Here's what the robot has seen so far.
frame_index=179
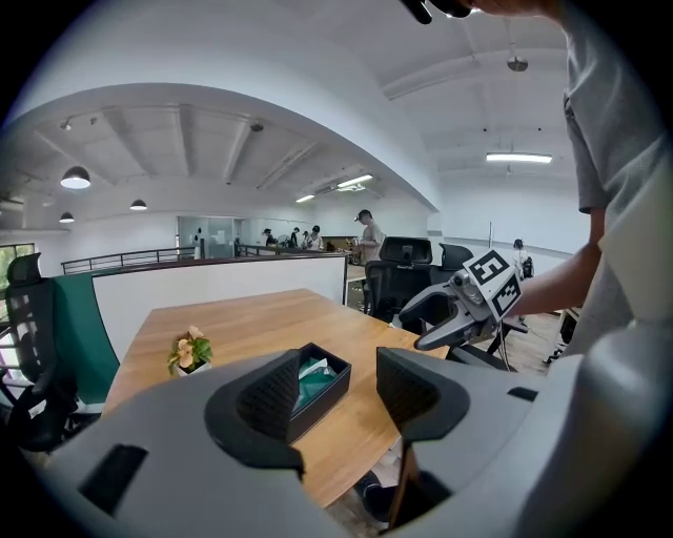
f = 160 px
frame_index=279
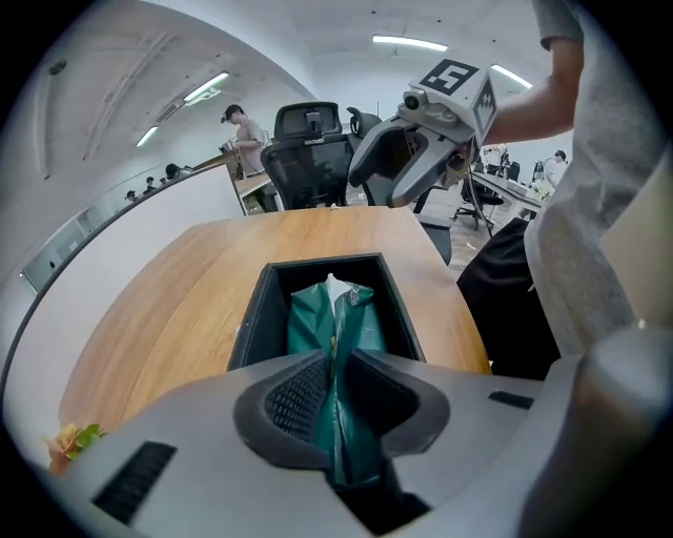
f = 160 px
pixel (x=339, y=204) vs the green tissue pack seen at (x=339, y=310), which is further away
Pixel (x=339, y=204).
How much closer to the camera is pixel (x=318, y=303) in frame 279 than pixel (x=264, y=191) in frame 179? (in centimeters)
509 cm.
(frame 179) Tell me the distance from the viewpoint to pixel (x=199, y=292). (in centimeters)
75 cm.
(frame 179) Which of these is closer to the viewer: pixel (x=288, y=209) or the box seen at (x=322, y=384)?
The box seen at (x=322, y=384).
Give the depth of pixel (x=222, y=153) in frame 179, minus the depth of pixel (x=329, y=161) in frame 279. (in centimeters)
241 cm.
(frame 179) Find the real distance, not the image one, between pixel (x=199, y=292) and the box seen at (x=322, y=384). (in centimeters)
91 cm.
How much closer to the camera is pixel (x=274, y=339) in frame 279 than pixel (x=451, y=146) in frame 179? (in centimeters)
220 cm.
